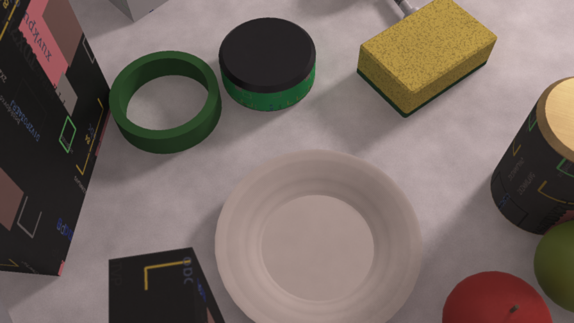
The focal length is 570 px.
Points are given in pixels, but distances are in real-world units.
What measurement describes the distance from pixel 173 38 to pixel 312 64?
0.484 ft

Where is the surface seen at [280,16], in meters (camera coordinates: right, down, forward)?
(-0.006, -0.143, 0.558)

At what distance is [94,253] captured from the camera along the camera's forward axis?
0.438m

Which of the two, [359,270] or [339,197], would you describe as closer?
[359,270]

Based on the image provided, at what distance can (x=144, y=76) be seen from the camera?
51.2cm

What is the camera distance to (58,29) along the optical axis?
395mm

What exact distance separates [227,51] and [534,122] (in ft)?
0.834

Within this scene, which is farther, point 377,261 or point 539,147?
point 377,261

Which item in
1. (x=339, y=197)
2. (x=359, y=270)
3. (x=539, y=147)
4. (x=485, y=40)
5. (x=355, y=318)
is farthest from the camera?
(x=485, y=40)

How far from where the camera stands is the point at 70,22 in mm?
413

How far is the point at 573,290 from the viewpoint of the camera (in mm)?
372

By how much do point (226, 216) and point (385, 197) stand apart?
124 millimetres

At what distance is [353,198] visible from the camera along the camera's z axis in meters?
0.451

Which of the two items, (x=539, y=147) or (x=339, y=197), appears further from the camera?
(x=339, y=197)

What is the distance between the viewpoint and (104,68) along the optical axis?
52.9 centimetres

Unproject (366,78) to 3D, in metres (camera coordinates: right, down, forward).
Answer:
(0.072, -0.075, 0.512)

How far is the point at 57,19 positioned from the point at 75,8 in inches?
7.54

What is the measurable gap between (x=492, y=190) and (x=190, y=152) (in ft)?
0.816

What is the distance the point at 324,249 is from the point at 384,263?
1.80 inches

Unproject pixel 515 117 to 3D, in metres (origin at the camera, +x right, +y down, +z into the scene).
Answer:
(0.199, -0.038, 0.495)

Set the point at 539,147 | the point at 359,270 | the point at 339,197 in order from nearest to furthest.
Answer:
1. the point at 539,147
2. the point at 359,270
3. the point at 339,197

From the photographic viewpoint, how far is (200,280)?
26.2cm

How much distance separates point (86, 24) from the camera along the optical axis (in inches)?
21.93
